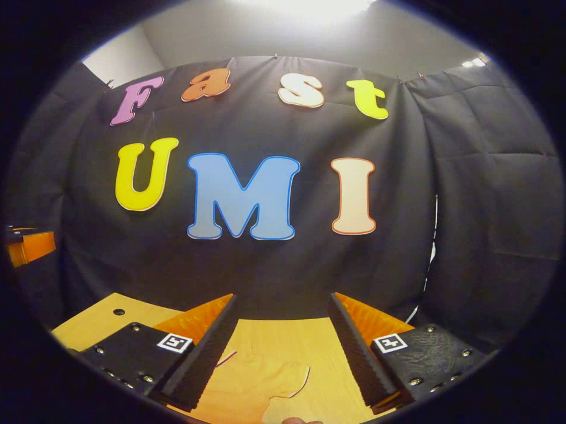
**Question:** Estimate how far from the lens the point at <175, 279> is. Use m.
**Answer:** 0.609m

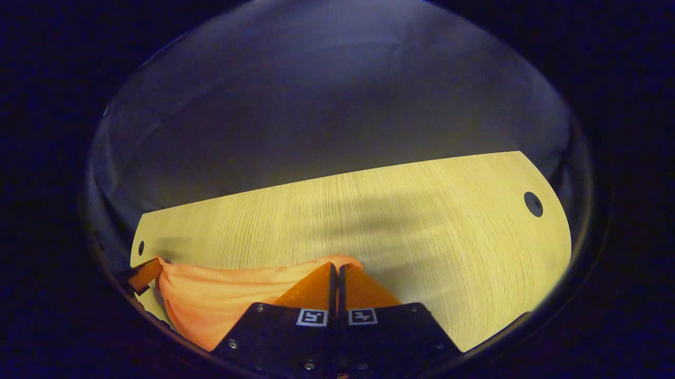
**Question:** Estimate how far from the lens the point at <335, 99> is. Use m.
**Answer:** 0.202m

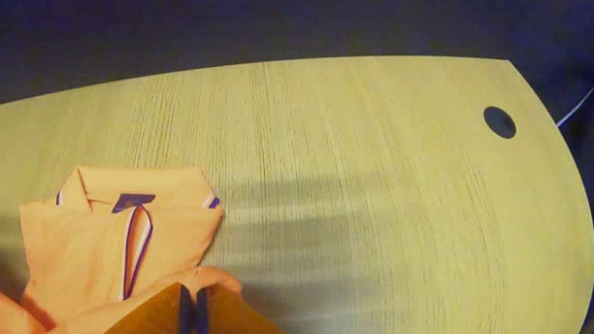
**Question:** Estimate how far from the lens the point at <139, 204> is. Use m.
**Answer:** 0.295m

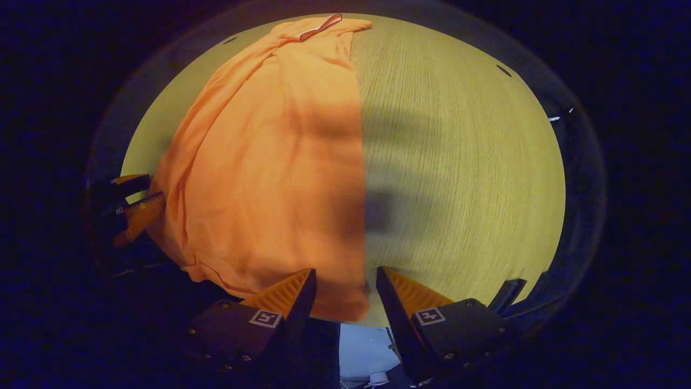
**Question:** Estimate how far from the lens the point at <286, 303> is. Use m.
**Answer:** 0.085m

